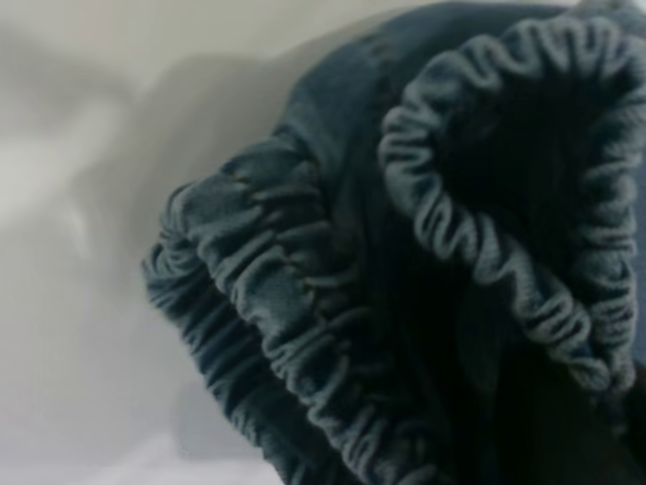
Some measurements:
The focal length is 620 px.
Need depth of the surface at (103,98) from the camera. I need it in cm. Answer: 15.9 cm
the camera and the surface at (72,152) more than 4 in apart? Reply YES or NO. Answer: YES
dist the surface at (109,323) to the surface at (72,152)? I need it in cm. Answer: 4.7 cm
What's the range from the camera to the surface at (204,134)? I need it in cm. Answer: 17.5 cm
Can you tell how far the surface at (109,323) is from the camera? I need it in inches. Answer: 6.7 in
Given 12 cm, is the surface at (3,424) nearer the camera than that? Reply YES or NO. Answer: NO
